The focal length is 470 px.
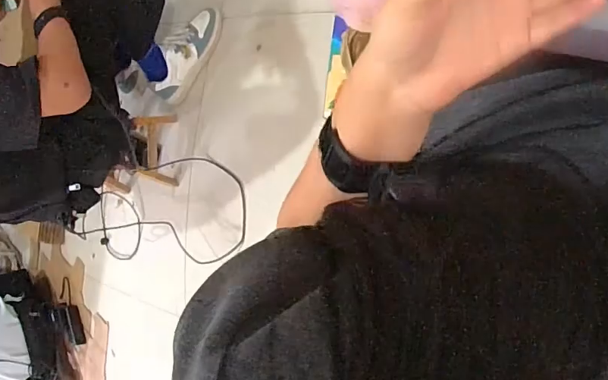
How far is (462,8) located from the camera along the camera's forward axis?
23.0 cm

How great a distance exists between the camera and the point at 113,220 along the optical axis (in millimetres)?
1317

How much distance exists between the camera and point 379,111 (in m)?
0.270

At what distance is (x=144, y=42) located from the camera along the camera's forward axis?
3.633 feet
